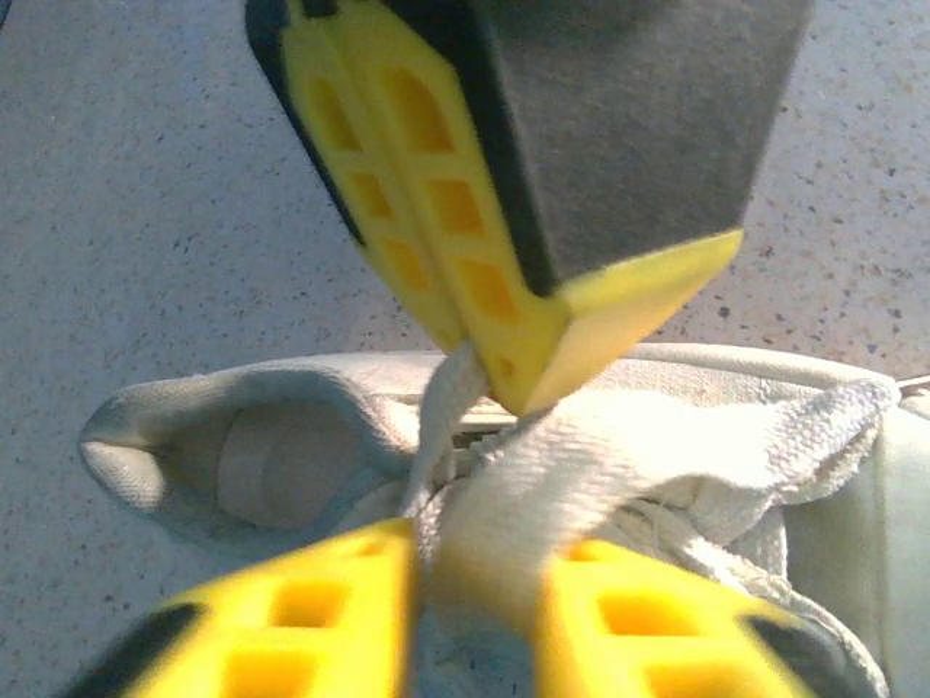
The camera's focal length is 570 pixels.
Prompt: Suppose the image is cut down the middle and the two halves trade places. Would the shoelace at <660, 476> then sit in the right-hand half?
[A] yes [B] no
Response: B

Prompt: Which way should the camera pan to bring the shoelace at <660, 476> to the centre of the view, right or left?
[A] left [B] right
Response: B

